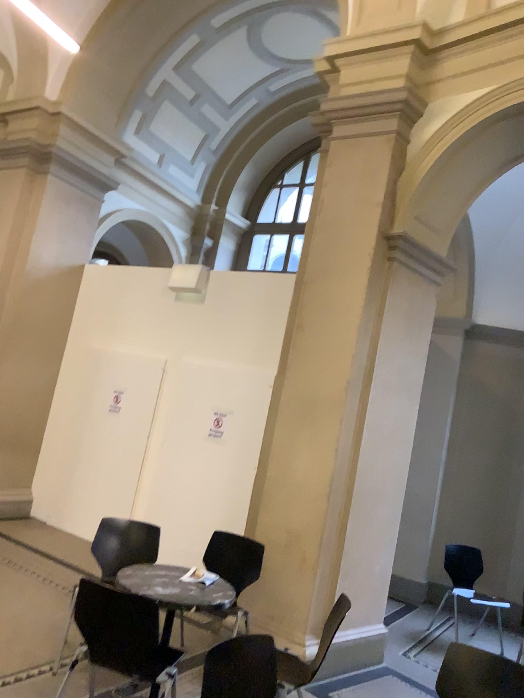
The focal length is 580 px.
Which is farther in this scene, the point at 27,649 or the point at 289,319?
the point at 289,319

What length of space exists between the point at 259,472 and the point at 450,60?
3.40 meters

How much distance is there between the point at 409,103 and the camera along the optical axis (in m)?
4.40

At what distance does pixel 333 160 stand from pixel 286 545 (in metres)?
2.97

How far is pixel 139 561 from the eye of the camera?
3932 millimetres

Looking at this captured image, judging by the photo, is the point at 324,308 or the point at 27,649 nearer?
the point at 27,649

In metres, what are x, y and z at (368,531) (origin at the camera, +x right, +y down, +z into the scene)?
(0.79, 1.39, 4.38)

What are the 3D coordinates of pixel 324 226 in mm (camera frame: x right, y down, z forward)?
(486, -953, 4594)

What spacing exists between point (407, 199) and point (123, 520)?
3.12m

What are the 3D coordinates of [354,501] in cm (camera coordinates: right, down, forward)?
(67, 112, 423)

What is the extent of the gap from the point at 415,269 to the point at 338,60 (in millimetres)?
1830

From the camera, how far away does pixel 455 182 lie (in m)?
4.48

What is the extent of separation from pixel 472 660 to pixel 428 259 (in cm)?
298

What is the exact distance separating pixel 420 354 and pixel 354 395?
2.64 ft

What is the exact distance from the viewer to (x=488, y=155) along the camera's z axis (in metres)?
4.36

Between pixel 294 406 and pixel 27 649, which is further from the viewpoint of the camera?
pixel 294 406

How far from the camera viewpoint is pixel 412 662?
14.8ft

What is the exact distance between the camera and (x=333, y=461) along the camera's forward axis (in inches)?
161

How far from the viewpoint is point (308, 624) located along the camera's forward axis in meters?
3.99

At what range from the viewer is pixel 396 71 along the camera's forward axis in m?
4.45

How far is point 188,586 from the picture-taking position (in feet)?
10.1
